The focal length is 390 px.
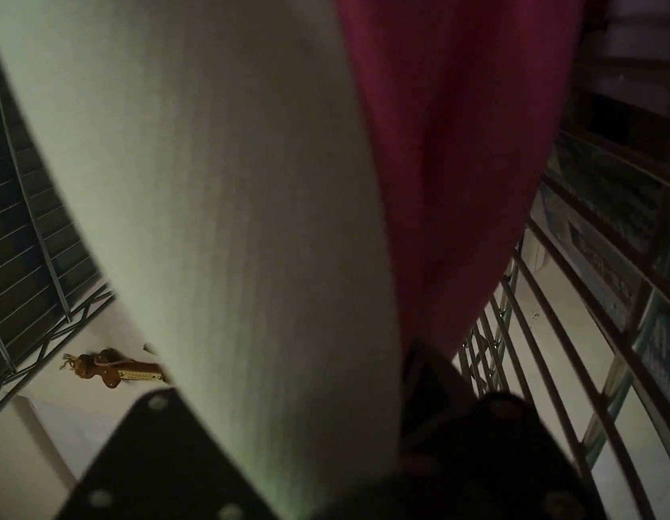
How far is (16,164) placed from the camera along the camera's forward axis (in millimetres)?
284

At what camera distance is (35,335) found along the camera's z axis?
0.314m

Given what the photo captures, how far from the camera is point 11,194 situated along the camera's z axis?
282 mm

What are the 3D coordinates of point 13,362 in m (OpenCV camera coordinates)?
(-0.266, 0.089, 0.289)

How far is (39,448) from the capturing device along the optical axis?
3.518 ft

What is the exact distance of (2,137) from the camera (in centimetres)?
26.6

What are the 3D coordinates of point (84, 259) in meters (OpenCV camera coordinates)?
(-0.253, 0.002, 0.372)

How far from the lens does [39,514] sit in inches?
53.76

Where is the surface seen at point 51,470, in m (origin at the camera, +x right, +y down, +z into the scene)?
(-0.912, 0.696, 1.122)

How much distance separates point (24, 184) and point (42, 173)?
0.081ft

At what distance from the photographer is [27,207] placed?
30.0 centimetres

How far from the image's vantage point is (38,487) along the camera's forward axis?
1.224m

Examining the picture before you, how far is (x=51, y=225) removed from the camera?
328 mm
